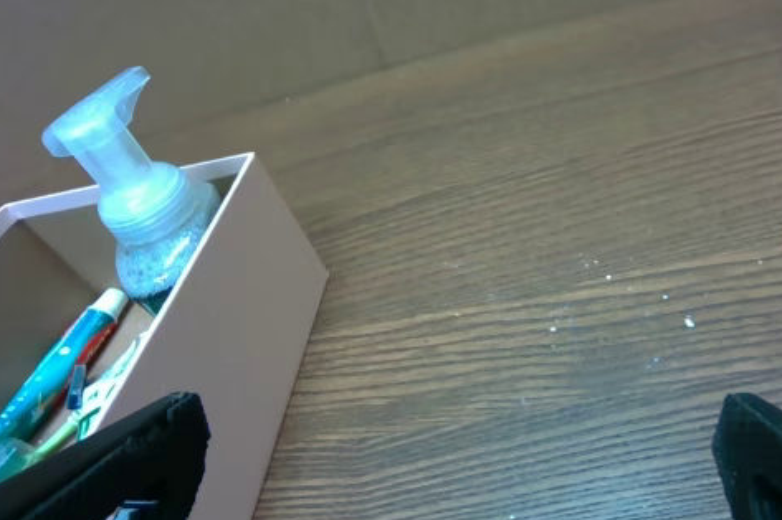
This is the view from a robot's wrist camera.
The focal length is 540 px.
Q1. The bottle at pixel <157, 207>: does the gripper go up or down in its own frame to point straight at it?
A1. down

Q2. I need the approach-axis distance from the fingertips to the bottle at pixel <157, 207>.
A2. 166 millimeters

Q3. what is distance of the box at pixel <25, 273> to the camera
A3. 345 millimeters

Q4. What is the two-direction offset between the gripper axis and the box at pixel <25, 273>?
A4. 280 millimeters left; 98 millimeters down

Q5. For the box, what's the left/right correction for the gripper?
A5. 280 millimeters left

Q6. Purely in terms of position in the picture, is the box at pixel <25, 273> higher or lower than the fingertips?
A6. higher

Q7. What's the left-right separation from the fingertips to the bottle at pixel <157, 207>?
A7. 144 millimeters left

